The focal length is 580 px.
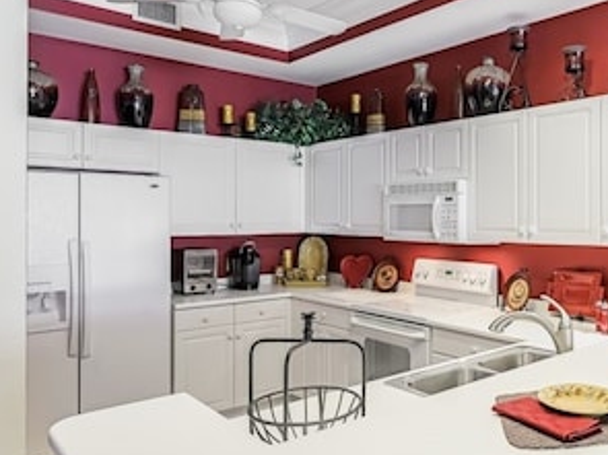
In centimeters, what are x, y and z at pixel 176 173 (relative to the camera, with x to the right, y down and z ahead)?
(-85, -38, 448)

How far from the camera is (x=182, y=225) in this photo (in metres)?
4.51

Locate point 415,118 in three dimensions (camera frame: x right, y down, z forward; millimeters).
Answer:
(788, -763, 3978)

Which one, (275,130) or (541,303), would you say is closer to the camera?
(541,303)

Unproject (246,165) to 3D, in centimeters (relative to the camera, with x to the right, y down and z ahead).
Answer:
(-40, -48, 478)

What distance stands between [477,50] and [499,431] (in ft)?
10.3

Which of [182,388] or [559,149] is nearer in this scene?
[559,149]

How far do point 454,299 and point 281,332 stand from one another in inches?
56.5

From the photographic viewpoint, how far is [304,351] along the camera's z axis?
4.46 metres

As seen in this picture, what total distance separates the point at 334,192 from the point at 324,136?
53 cm

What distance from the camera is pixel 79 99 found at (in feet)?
14.4

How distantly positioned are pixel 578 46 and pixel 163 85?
10.0ft

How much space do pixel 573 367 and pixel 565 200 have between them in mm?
1447

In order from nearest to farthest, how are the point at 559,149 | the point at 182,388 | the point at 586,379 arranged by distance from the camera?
the point at 586,379 → the point at 559,149 → the point at 182,388

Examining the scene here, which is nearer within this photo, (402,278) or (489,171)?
(489,171)

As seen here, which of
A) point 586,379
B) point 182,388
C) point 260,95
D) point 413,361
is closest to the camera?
point 586,379

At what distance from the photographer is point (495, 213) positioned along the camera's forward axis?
331 cm

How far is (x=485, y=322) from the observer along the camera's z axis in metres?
3.16

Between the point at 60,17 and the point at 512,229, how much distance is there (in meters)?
2.97

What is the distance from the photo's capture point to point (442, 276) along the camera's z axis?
13.0 ft

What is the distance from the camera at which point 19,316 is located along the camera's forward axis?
2.26m

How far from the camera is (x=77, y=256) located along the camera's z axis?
3.87m

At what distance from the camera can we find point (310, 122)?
16.1ft
